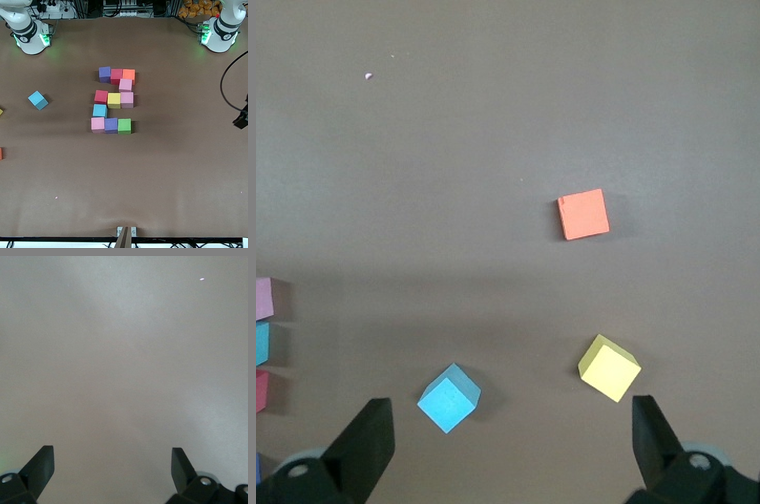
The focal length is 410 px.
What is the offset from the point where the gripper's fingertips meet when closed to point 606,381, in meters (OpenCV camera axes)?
(0.135, 0.121, 0.394)

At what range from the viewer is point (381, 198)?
0.629 m

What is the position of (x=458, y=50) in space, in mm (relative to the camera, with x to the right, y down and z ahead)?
(-72, -297, 603)

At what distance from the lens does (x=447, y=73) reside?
607 millimetres

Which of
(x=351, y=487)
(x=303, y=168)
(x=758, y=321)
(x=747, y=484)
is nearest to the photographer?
(x=747, y=484)

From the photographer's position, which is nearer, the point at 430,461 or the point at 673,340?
the point at 673,340

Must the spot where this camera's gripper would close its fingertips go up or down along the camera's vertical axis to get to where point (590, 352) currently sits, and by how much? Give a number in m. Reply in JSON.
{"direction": "down", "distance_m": 0.089}

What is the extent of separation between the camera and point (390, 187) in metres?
0.626

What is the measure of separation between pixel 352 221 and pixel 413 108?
191 mm

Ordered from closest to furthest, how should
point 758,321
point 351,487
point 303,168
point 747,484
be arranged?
point 747,484
point 351,487
point 758,321
point 303,168

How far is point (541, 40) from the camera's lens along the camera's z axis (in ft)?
1.943

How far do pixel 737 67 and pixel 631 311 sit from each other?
394 millimetres

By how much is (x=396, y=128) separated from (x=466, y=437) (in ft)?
1.598

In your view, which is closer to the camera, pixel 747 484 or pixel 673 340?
pixel 747 484

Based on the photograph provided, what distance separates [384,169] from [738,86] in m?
0.540

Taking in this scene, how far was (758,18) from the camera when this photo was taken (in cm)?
56.2

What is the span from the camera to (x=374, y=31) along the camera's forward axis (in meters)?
0.612

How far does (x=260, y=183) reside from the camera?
643mm

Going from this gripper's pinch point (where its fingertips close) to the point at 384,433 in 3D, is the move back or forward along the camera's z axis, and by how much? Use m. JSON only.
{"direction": "back", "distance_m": 0.019}

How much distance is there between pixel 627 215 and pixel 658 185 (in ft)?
0.213

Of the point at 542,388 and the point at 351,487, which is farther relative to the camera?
the point at 542,388

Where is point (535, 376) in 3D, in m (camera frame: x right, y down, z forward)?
(0.044, 0.193, 0.627)

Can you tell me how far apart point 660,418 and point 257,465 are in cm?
75.6

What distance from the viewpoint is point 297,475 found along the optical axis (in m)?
0.104

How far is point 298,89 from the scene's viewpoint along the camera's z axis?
62.8 cm

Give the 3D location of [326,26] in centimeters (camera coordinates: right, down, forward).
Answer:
(-26.5, -33.2, 61.8)

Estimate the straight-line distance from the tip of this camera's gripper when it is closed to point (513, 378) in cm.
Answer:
48.6
